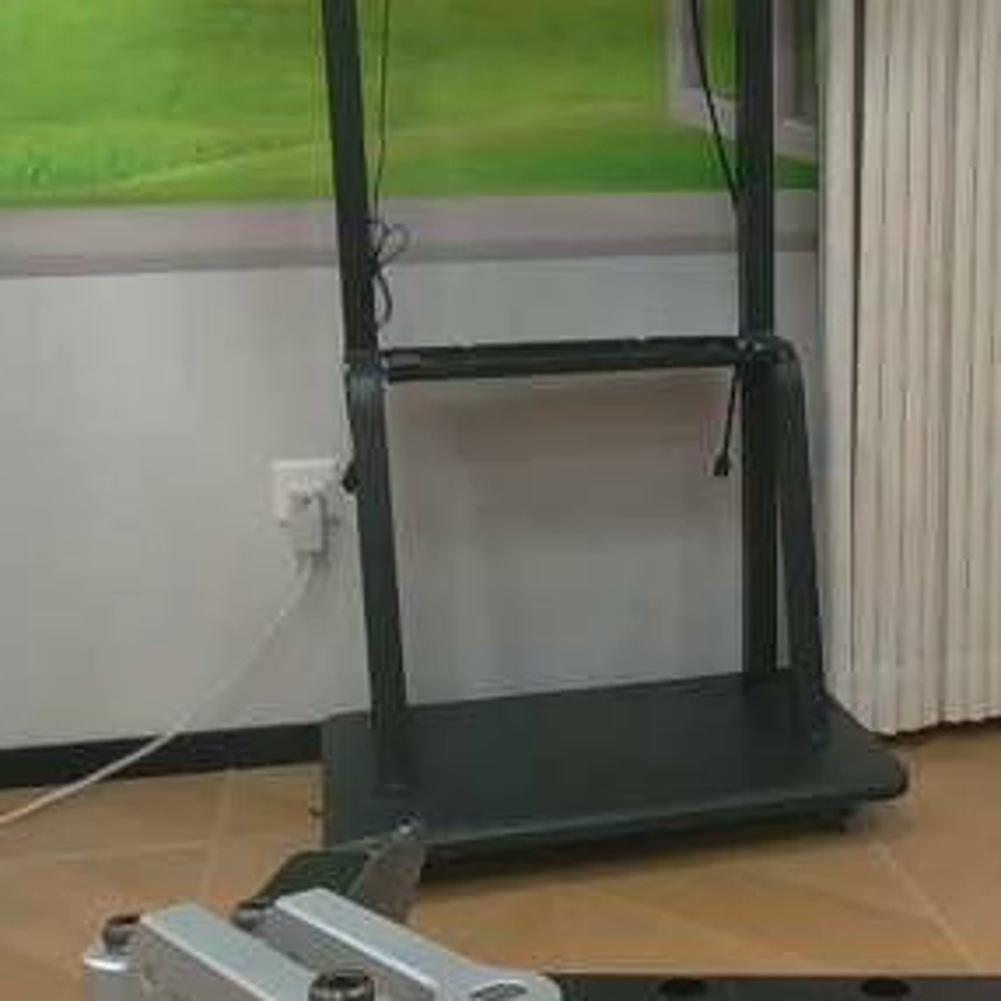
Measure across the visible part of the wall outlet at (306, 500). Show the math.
Actual size ≈ 12.8 cm
Opposite edges: (306, 460), (306, 554)
Apparent size = 554 − 460 = 94 px
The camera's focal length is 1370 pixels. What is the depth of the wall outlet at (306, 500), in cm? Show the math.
Distance from the camera = focal length × actual size / apparent size = 1370 × 12.8 / 94 = 186.6 cm
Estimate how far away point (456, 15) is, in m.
1.77
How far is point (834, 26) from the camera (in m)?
1.74
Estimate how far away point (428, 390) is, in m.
1.86
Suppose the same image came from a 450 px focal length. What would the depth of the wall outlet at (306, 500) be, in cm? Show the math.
Distance from the camera = focal length × actual size / apparent size = 450 × 12.8 / 94 = 61.3 cm
